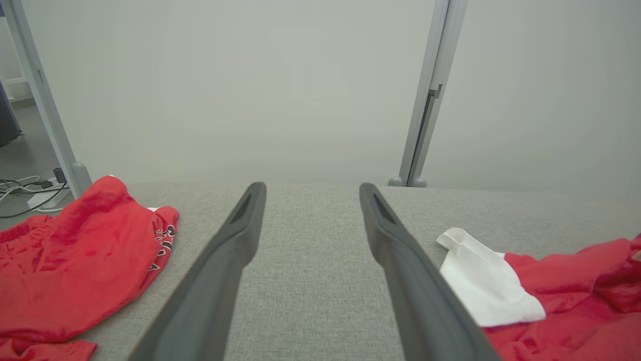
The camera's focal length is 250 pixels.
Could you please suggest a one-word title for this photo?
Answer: Laundry
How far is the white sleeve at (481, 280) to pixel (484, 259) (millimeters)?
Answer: Looks like 21 millimetres.
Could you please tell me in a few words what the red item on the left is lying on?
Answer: On a grey textured surface
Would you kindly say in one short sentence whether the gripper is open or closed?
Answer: The gripper is open.
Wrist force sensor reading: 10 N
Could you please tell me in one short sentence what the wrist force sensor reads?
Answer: The wrist force sensor reads 10 N.
